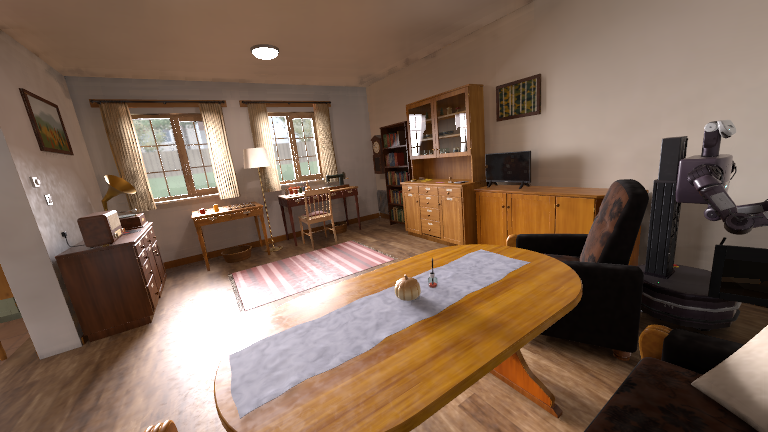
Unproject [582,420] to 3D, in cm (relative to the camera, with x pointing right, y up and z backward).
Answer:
(90.2, -93.0, -129.6)

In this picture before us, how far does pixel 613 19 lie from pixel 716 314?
223.5 cm

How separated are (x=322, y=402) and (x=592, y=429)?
0.795 m

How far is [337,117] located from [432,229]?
281.0 centimetres

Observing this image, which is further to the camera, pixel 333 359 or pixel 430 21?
pixel 430 21

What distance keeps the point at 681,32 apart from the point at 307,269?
3.867m

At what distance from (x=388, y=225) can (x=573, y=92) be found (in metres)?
3.339

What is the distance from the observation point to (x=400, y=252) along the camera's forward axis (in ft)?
12.231

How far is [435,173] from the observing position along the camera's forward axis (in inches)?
168.64

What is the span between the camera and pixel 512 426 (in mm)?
1303

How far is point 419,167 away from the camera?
14.501 feet

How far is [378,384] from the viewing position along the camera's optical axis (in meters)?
0.800

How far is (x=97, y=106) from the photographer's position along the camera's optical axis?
348.7 cm

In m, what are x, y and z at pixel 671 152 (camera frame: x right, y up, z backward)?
(1.798, 0.397, -1.783)

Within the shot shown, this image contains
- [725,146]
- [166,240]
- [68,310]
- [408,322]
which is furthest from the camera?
[166,240]

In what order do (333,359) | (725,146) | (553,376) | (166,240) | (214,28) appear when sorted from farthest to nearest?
(166,240), (214,28), (725,146), (553,376), (333,359)

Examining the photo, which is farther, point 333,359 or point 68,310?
point 68,310

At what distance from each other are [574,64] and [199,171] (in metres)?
6.186

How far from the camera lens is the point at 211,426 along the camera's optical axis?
1.469 metres

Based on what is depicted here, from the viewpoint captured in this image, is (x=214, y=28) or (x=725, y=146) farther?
(x=214, y=28)

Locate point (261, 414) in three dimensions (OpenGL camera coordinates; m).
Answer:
(-0.319, -0.518, -0.743)

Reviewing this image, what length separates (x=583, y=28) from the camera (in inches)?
96.38

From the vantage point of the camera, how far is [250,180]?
4.545 metres
